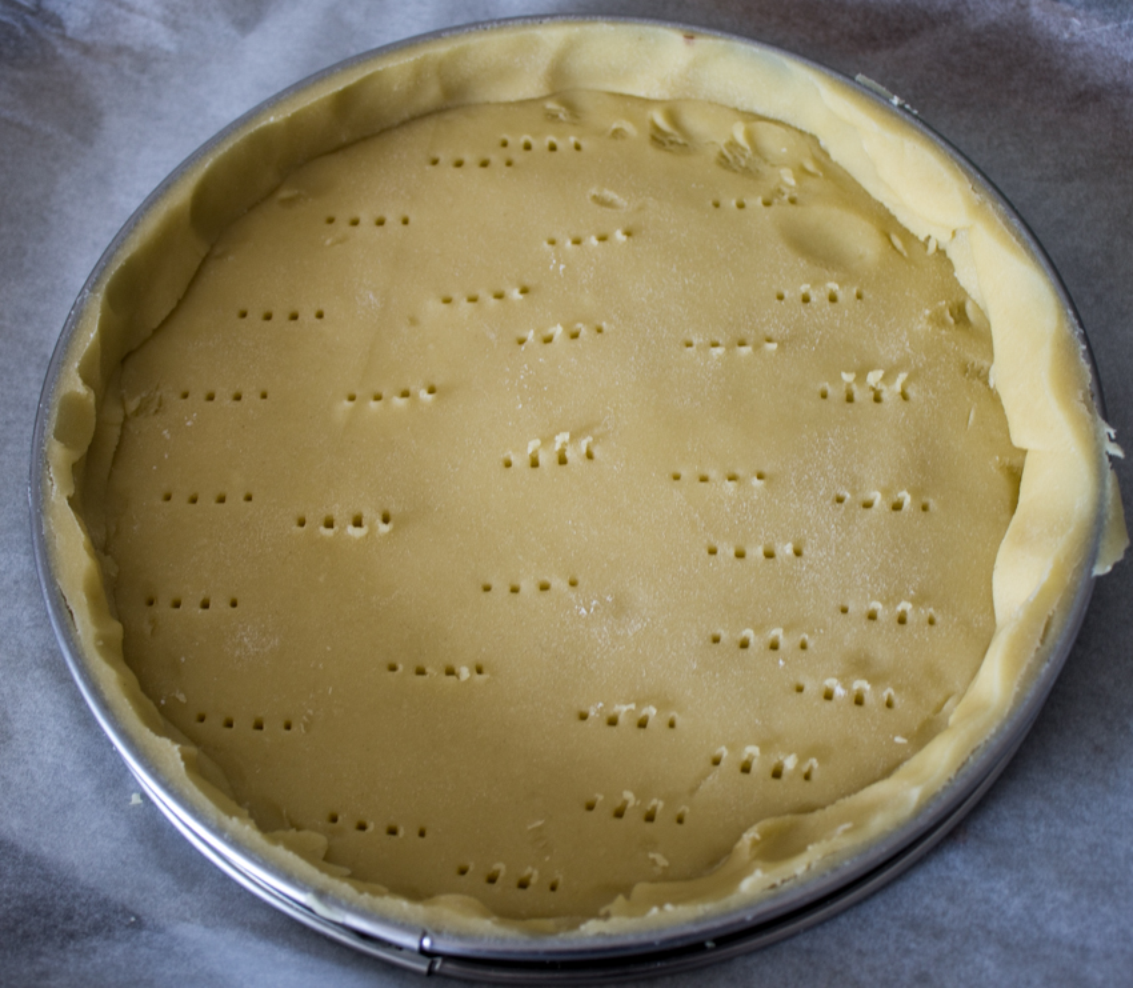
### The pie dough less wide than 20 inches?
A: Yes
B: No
A

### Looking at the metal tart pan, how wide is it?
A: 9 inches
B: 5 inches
A

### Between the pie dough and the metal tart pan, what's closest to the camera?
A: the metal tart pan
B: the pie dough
A

